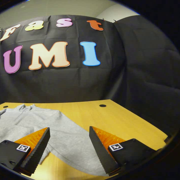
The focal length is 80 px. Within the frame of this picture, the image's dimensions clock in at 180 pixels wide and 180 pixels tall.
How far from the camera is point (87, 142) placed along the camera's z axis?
0.765 feet

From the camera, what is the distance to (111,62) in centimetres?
82.5

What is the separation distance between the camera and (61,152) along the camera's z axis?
0.166 metres

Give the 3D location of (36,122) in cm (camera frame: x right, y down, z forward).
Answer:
(-25.2, 18.8, 30.2)

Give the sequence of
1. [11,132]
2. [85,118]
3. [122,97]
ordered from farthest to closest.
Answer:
[122,97], [85,118], [11,132]

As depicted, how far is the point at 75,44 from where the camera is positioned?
2.247 feet

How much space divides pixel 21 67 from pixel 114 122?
925 millimetres

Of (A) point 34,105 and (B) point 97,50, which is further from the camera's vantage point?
(B) point 97,50

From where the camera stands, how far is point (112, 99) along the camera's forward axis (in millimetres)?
923

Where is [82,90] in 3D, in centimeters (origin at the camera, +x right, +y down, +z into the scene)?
(-7.1, 1.0, 78.5)

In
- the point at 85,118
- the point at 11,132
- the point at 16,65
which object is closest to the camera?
the point at 11,132

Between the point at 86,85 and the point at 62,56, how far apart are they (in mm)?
398

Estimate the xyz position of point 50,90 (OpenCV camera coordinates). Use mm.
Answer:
(-369, 3, 686)

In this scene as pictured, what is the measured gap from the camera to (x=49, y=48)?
610 mm

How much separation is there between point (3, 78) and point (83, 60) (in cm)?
94.1

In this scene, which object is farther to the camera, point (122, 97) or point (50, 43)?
point (122, 97)

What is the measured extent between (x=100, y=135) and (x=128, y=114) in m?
0.457

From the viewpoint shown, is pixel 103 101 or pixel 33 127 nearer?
pixel 33 127

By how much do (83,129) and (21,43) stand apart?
3.418 ft

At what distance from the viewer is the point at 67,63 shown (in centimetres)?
69.2

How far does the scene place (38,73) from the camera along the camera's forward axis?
62.2 centimetres

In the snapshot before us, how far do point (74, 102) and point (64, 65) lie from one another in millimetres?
404

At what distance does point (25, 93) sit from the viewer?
0.612m
